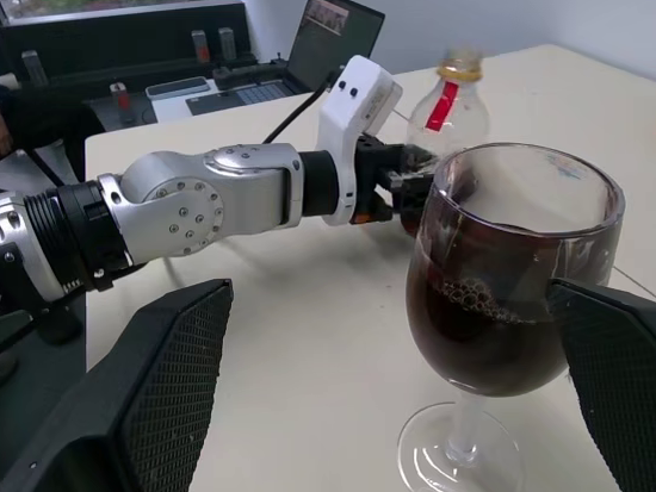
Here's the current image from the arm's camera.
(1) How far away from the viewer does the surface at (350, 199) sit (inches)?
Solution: The surface at (350, 199) sits about 13.7in away.
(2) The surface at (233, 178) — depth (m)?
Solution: The camera is 0.300m from the surface at (233, 178).
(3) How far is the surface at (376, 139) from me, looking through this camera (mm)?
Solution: That's 352mm.
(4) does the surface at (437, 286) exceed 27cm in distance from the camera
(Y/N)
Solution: N
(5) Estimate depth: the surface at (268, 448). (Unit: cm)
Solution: 27.1cm, roughly.
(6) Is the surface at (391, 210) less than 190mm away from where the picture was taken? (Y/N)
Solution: N
